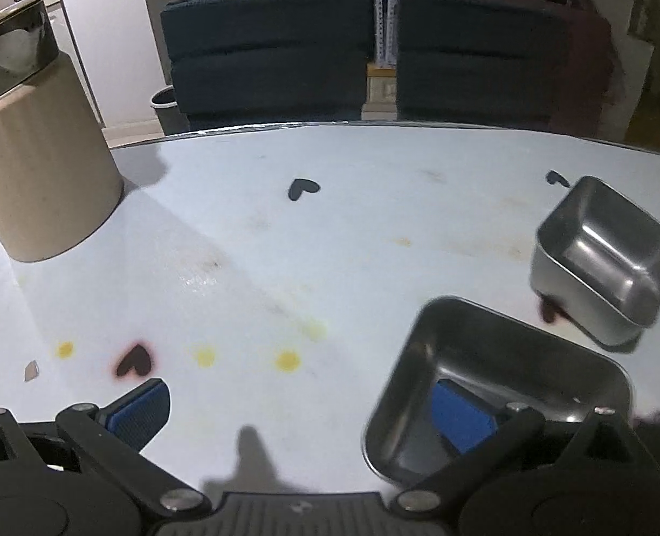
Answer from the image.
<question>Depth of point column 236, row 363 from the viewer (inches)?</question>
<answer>Point column 236, row 363 sits about 9.3in away.</answer>
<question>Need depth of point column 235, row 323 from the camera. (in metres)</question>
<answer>I'd estimate 0.255m.</answer>
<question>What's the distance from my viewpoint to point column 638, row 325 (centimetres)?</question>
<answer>That's 19.6cm.</answer>
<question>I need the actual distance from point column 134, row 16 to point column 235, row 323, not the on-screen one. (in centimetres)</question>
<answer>Roughly 189.2cm.</answer>
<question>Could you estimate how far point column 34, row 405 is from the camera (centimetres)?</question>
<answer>Point column 34, row 405 sits about 20.8cm away.</answer>
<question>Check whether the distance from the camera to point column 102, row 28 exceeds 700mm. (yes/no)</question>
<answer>yes</answer>
